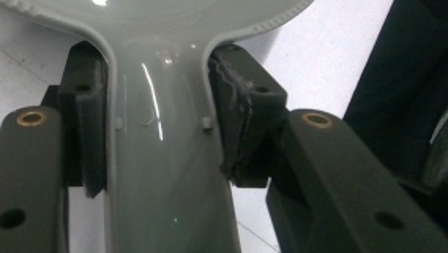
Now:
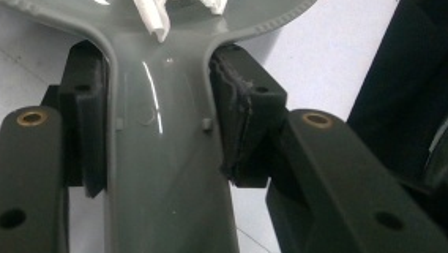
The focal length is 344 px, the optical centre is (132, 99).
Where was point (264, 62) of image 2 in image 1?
[263, 62]
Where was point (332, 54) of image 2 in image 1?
[328, 51]
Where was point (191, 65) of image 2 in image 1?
[190, 65]
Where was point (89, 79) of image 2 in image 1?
on the gripper
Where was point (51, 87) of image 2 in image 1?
on the gripper
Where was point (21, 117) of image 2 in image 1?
on the gripper
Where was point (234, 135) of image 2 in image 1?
on the gripper
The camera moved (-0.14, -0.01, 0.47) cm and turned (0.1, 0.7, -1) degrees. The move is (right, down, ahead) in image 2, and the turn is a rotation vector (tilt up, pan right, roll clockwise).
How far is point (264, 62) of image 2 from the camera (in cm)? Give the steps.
Match in image 1: (263, 62)
Lens distortion: small
Without the rotation = (263, 62) rotated by (-0.1, -0.7, 1) degrees = (259, 65)
Shift in x = 259 − 264 = -5 px, too small to triangulate
Depth ≈ 14.9 cm
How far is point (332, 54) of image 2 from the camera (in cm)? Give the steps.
Match in image 1: (328, 51)
Lens distortion: small
Without the rotation = (328, 51) rotated by (-0.1, -0.7, 1) degrees = (323, 55)
Shift in x = 323 − 332 = -9 px, too small to triangulate
Depth ≈ 16.1 cm
